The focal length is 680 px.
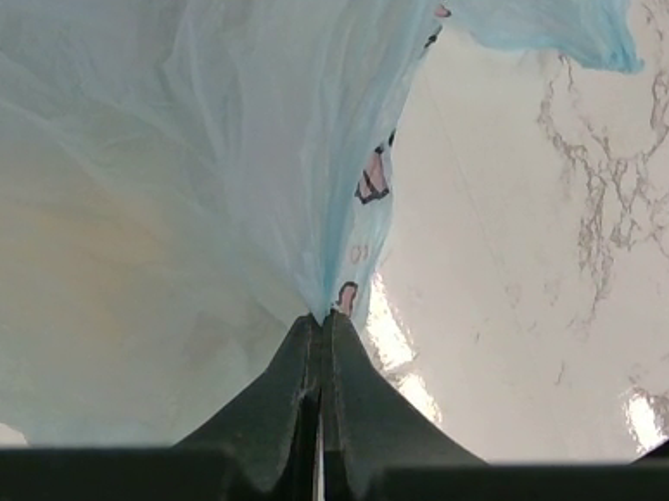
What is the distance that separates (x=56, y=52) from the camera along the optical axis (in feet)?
0.985

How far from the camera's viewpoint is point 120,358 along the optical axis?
0.321 meters

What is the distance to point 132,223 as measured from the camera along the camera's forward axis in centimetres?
31.6

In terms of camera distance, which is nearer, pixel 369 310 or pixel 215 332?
pixel 215 332

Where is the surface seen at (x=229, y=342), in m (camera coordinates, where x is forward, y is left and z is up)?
(0.330, 0.051, -0.045)

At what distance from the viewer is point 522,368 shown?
1.289 feet

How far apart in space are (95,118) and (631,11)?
0.301 meters

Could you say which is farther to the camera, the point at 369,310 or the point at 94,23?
the point at 369,310

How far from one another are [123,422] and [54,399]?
3.4 centimetres

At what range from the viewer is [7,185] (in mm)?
301

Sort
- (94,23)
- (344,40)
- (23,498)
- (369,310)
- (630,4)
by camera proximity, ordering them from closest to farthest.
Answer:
(23,498) < (94,23) < (344,40) < (369,310) < (630,4)

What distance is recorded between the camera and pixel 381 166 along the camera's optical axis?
1.144ft

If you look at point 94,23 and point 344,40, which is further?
point 344,40

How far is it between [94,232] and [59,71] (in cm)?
7.4

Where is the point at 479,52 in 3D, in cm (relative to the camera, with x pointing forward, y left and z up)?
(36.2, -7.8, 10.6)

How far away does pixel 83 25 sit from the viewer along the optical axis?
30.3cm

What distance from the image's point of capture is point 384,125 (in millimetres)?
343

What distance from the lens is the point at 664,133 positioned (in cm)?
40.2

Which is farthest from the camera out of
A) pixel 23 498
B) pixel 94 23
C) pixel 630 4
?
pixel 630 4

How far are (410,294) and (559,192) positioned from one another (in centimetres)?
10.5

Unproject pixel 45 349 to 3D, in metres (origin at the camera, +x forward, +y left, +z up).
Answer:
(0.312, 0.134, -0.046)

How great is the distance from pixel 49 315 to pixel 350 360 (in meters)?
0.239

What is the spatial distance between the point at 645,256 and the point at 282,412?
0.373m
